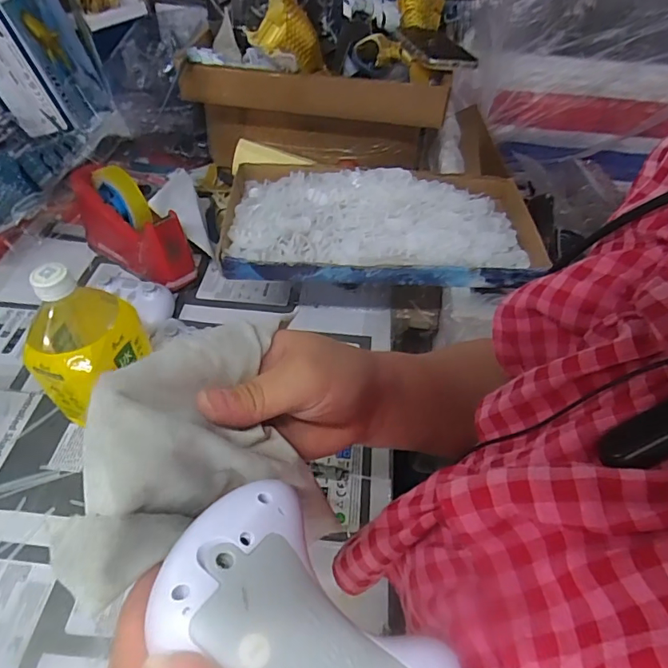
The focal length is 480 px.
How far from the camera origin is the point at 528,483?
0.176m

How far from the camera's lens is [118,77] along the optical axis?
83.4 centimetres

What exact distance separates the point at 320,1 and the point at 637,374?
710 millimetres

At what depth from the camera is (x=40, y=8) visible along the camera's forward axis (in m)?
0.804

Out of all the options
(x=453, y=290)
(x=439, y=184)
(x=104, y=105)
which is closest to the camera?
(x=453, y=290)

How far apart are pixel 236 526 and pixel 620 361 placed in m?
0.166

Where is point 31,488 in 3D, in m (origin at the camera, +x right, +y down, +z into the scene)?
(-0.306, 0.156, 0.483)

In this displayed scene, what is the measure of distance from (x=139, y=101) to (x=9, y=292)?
1.228ft

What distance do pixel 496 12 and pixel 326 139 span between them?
0.610 metres

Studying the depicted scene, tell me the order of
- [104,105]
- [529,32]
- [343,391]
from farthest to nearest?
[529,32] > [104,105] > [343,391]

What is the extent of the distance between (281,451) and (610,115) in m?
1.269

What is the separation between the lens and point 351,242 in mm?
569

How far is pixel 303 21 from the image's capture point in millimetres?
636

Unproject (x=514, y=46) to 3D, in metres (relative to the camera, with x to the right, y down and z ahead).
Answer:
(0.392, -0.626, 1.040)

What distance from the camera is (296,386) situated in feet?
0.686

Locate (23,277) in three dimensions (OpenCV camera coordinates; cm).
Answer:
(-44.4, -8.1, 68.5)

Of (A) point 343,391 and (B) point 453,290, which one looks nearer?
(A) point 343,391

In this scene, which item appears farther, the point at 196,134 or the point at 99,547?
the point at 196,134

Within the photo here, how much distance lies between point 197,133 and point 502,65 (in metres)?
0.678

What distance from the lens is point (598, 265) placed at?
243 mm

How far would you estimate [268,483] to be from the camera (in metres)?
0.188

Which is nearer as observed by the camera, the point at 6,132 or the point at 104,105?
the point at 6,132

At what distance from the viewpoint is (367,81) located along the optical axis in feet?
2.103
